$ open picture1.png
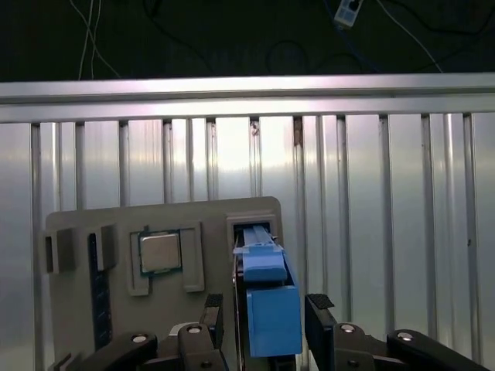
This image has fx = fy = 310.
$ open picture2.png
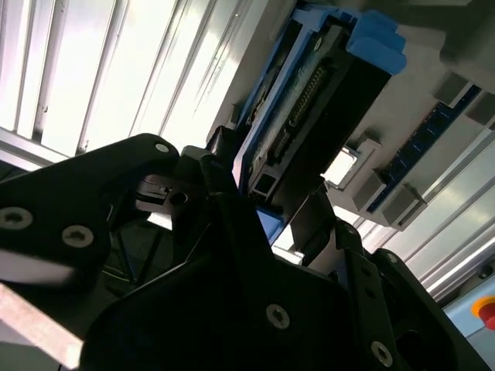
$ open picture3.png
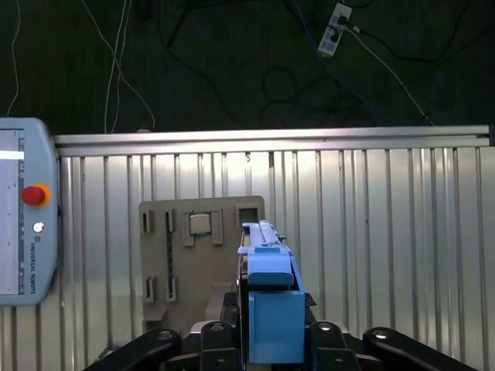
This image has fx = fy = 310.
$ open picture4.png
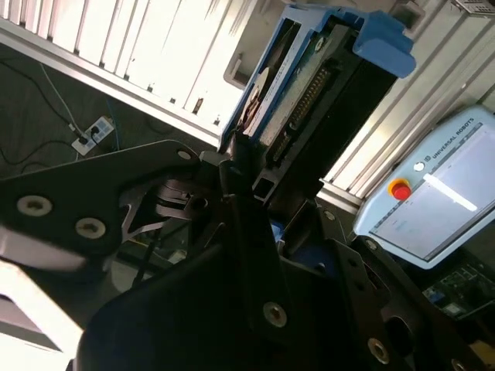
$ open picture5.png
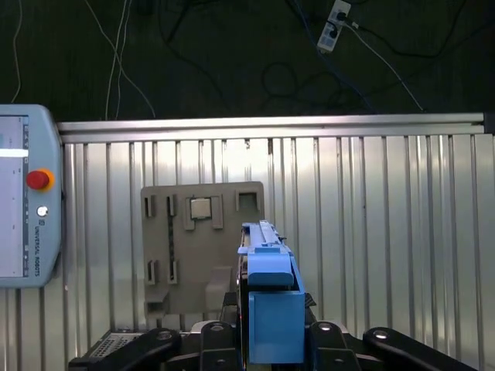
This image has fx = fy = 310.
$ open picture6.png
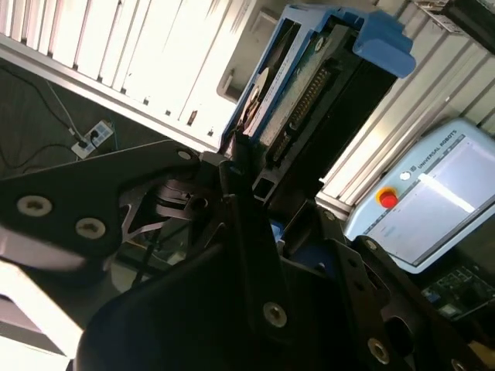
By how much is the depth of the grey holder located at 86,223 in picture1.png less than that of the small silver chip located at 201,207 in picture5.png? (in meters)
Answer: 0.245 meters.
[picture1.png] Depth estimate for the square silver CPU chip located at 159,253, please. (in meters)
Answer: 0.259 meters.
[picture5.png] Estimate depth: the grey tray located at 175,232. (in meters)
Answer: 0.517 meters.
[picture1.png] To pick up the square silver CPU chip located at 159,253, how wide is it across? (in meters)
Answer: 0.032 meters.
